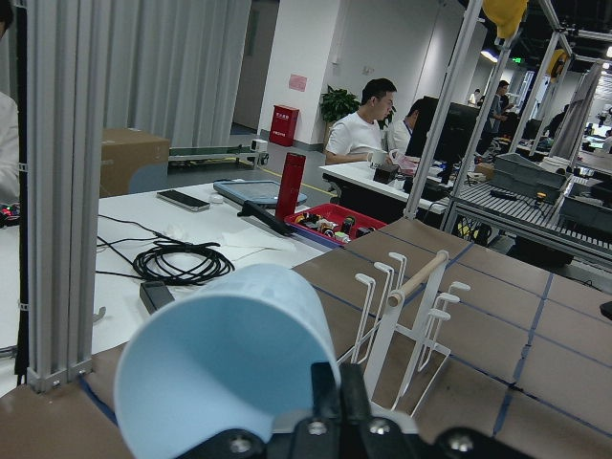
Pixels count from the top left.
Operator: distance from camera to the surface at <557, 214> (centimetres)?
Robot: Estimated at 210.4 centimetres.
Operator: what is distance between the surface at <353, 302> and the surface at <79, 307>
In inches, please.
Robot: Looks like 20.4 inches.
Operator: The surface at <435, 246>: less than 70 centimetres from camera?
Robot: No
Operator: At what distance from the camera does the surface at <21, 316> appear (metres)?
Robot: Around 0.496 metres.
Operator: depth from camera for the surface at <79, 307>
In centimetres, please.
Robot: 50.7 centimetres or so.
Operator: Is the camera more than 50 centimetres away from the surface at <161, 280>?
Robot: Yes
